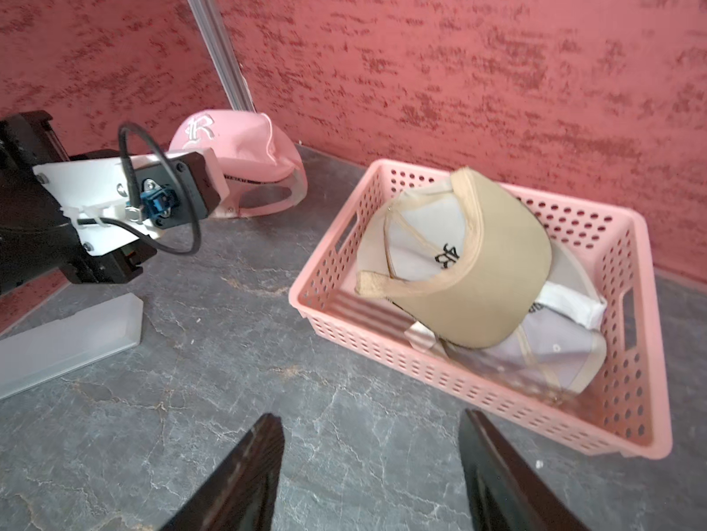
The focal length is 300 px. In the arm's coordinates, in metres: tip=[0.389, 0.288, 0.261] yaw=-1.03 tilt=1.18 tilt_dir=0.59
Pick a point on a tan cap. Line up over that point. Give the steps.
Tan cap: pixel (490, 271)
Going straight down, the gripper lands at: (396, 498)
Gap right in the picture ≈ 0.125 m
Gap up in the picture ≈ 0.201 m
Picture right, in the arm's axes = (cos(yaw), sin(yaw)) = (cos(-1.03), sin(-1.03)) = (0.515, -0.857)
Picture up, in the arm's axes = (-sin(yaw), cos(yaw)) = (0.857, 0.515)
Move = gap right × picture right + gap up × picture up = 0.125 × (0.515, -0.857) + 0.201 × (0.857, 0.515) = (0.237, -0.004) m
Target = tip + move = (0.389, 0.288) + (0.237, -0.004) = (0.626, 0.284) m
Length of the move = √(0.237² + (-0.004)²) = 0.237 m
Lined up before moving (within 0.02 m)? 0.237 ≥ 0.02, so no
